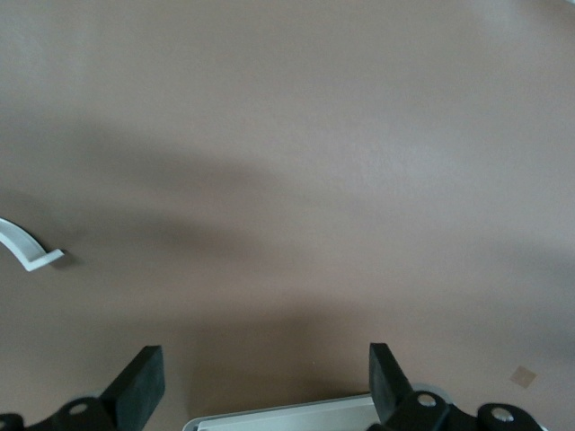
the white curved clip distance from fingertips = 31.8 cm
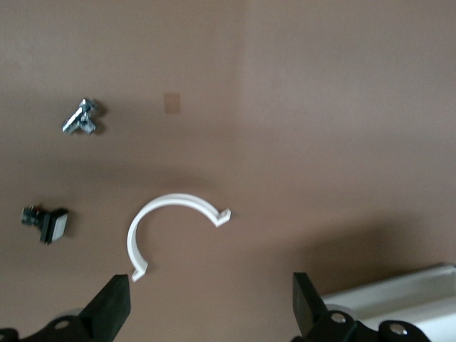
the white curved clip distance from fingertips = 28.4 cm
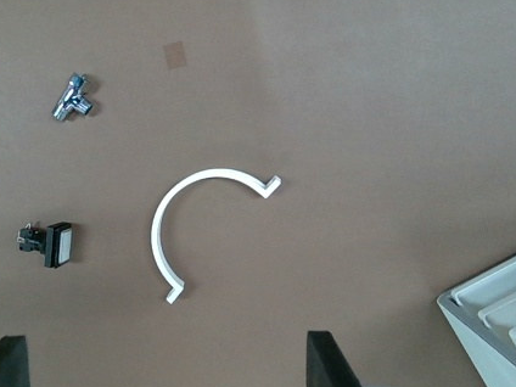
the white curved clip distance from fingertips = 39.6 cm
